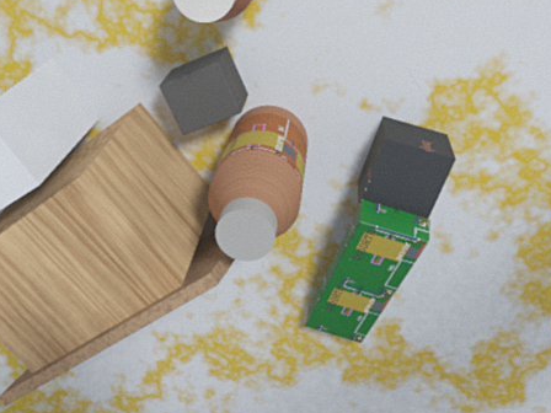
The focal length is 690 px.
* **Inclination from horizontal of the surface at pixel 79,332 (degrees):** 0 degrees
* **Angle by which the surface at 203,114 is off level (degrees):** 0 degrees
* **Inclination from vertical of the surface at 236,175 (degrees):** 27 degrees
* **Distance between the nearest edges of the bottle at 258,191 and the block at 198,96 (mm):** 10 mm
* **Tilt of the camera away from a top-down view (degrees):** 28 degrees
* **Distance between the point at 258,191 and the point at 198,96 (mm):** 85 mm
